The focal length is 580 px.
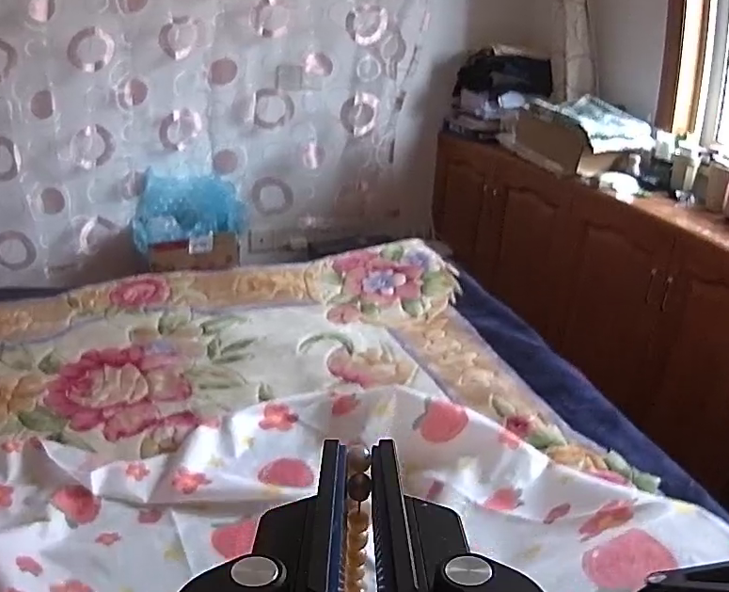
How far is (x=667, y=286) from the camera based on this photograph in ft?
4.481

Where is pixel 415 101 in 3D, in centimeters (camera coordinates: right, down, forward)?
(19.3, -74.1, 211.5)

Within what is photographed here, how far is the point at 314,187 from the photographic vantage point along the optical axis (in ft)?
6.819

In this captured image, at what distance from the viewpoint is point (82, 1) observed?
1.489 metres

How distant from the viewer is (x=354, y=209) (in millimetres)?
2178

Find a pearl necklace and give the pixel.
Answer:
[355,576]

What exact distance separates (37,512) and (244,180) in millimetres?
1508

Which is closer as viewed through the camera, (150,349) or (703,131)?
(150,349)

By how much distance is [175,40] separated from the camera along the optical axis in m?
1.687

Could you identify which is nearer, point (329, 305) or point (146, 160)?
point (329, 305)

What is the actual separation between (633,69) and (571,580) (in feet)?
6.341

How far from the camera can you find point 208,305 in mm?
1223

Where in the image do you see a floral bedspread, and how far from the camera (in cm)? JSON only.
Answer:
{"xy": [135, 360], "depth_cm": 103.3}

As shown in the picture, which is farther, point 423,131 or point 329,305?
point 423,131

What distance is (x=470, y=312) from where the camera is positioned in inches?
50.41

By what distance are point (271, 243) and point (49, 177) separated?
82.3cm

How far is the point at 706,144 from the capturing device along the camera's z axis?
5.535 feet

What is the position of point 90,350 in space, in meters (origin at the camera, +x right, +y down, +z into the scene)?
(-0.541, 0.105, 1.054)

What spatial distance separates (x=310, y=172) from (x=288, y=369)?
45.57 inches
